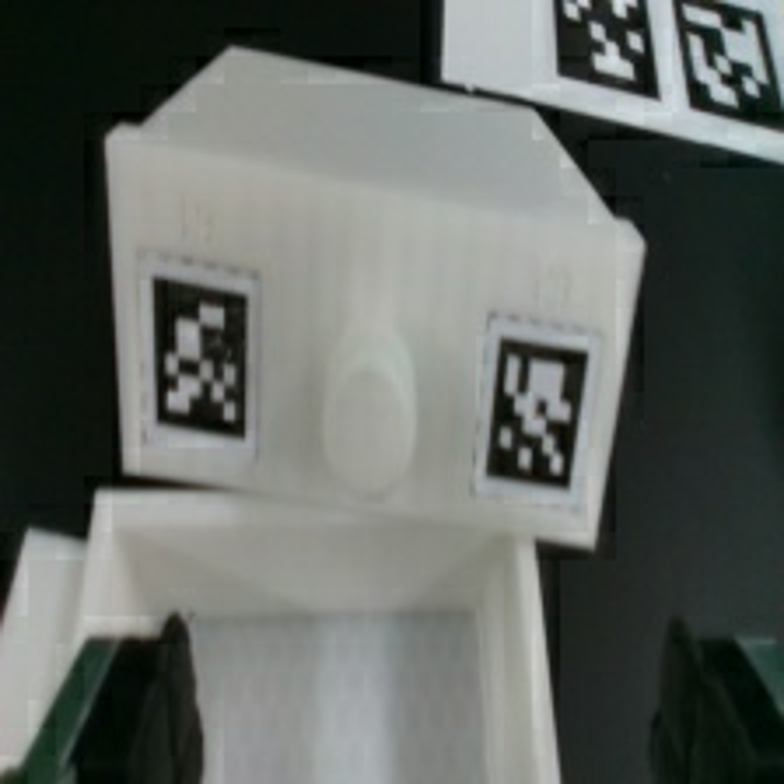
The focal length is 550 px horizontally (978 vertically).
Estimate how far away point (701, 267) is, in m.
0.223
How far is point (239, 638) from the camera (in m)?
0.159
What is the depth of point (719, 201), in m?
0.235
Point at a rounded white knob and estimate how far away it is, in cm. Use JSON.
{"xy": [372, 397], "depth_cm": 10.3}
